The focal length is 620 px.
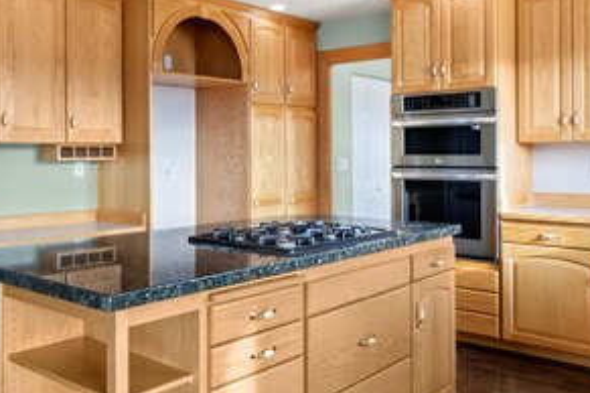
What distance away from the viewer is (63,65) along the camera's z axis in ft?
12.9

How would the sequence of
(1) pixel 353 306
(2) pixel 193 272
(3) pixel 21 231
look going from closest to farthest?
(2) pixel 193 272, (1) pixel 353 306, (3) pixel 21 231

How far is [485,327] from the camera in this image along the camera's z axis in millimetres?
4068

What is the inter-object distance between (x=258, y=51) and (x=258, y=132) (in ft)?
2.12

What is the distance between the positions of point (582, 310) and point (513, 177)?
0.95 m

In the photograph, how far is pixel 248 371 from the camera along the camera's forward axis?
192 centimetres

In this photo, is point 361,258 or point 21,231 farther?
point 21,231

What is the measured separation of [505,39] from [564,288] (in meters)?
1.60

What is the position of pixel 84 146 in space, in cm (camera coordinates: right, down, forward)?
(-146, -35, 421)

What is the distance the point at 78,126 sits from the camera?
4021 millimetres

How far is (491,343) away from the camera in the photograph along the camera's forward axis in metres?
4.14

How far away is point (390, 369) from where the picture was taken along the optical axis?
2.61 metres

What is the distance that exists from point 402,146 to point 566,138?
3.40ft

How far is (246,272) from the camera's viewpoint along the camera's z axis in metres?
1.87

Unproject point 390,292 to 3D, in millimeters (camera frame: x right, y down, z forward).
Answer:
(385, 390, 2596)

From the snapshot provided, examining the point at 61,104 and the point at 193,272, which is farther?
the point at 61,104

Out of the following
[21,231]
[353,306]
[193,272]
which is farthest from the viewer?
[21,231]

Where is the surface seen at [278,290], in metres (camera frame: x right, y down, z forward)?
(-0.06, 0.30, 2.03)

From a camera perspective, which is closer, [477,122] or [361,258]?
[361,258]

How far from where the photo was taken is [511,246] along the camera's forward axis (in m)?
3.95

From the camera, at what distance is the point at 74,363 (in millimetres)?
1880

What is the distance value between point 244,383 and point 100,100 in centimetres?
280

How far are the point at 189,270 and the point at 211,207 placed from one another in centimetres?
322
